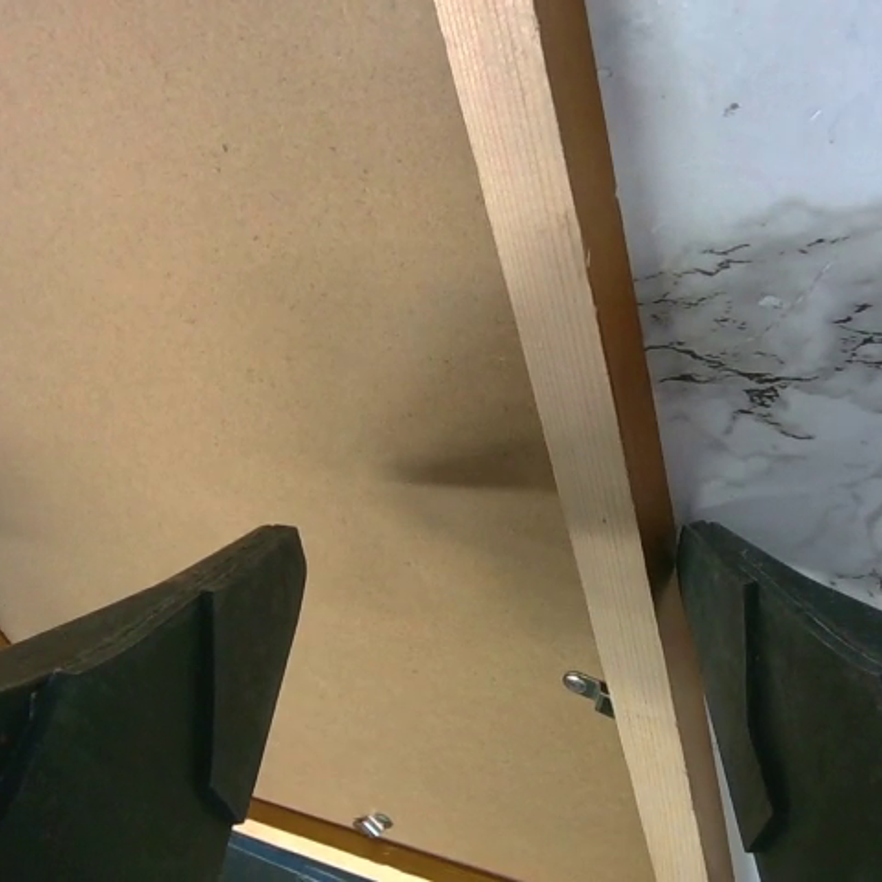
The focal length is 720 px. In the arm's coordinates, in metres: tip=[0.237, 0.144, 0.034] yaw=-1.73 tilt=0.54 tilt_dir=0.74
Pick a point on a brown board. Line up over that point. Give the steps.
Brown board: at (217, 307)
Where the gripper would land: (522, 499)
Gap right in the picture ≈ -0.078 m
Gap up in the picture ≈ 0.034 m
Picture right, in the arm's axes = (cos(yaw), sin(yaw)) = (cos(-1.73), sin(-1.73)) = (-0.159, -0.987)
Picture up, in the arm's axes = (-sin(yaw), cos(yaw)) = (0.987, -0.159)
Move = gap right · picture right + gap up · picture up = -0.078 · (-0.159, -0.987) + 0.034 · (0.987, -0.159) = (0.046, 0.072) m
Target = tip + move = (0.237, 0.144) + (0.046, 0.072) = (0.283, 0.216) m
Length of the move = √(0.046² + 0.072²) = 0.085 m
Lined up already (within 0.02 m)? 0.085 ≥ 0.02, so no
